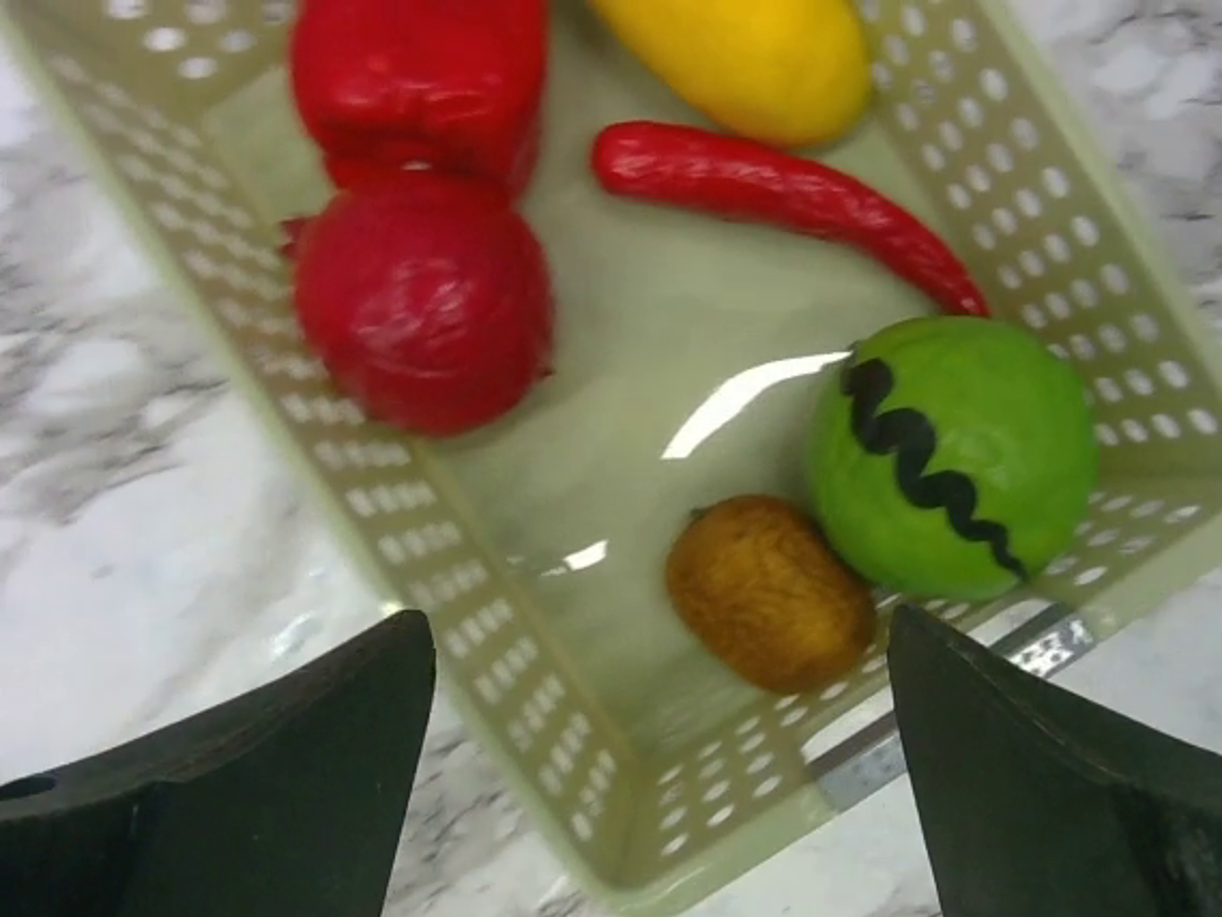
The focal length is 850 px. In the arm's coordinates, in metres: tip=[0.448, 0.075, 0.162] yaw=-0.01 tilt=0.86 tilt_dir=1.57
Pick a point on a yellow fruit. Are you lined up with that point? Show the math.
Yellow fruit: pixel (761, 589)
Where the gripper would land if lowered vertically: (676, 579)
Error right in the picture ~ 0.025 m
Error up in the picture ~ -0.003 m
Picture right, in the arm's axes = (cos(yaw), sin(yaw)) = (cos(-0.01), sin(-0.01)) = (1.000, -0.010)
Picture up, in the arm's axes = (-sin(yaw), cos(yaw)) = (0.010, 1.000)
Move = error right * picture right + error up * picture up = 0.025 * (1.000, -0.010) + (-0.003) * (0.010, 1.000) = (0.025, -0.003) m
Goal = tip + move = (0.448, 0.075) + (0.025, -0.003) = (0.473, 0.072) m
Distance to move = sqrt(0.025**2 + (-0.003)**2) = 0.025 m
Lined up (within 0.02 m)? 0.025 >= 0.02, so no
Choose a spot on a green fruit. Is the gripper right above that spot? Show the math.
Green fruit: pixel (952, 452)
Where the gripper would land if lowered vertically: (676, 579)
Error right in the picture ~ 0.071 m
Error up in the picture ~ 0.035 m
Picture right, in the arm's axes = (cos(yaw), sin(yaw)) = (cos(-0.01), sin(-0.01)) = (1.000, -0.010)
Picture up, in the arm's axes = (-sin(yaw), cos(yaw)) = (0.010, 1.000)
Move = error right * picture right + error up * picture up = 0.071 * (1.000, -0.010) + 0.035 * (0.010, 1.000) = (0.071, 0.034) m
Goal = tip + move = (0.448, 0.075) + (0.071, 0.034) = (0.519, 0.109) m
Distance to move = sqrt(0.071**2 + 0.034**2) = 0.079 m
Lined up (within 0.02 m)? 0.079 >= 0.02, so no
